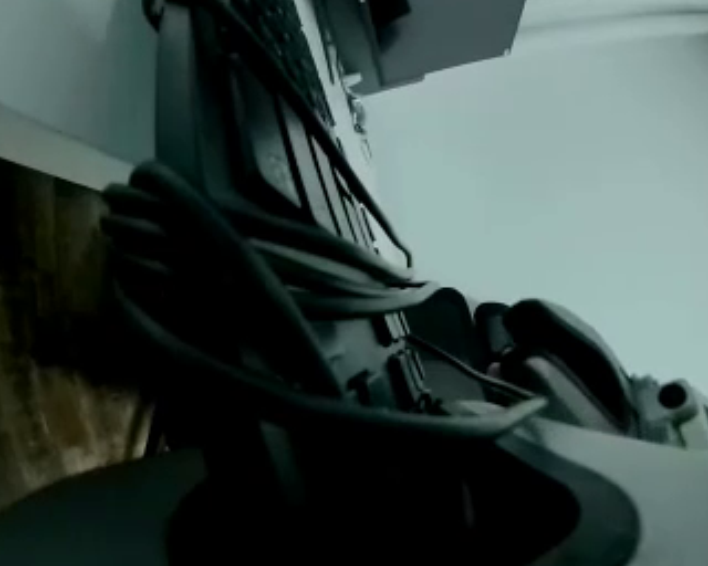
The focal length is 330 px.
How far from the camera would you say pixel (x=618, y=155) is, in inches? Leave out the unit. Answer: 38.1
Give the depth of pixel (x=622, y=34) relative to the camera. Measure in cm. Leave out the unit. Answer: 84.8
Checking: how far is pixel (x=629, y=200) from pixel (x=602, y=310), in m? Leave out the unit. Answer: 0.437
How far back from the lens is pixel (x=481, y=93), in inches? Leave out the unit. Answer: 41.2
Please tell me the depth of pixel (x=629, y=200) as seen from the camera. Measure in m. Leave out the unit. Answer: 0.978
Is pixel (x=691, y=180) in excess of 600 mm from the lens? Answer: yep
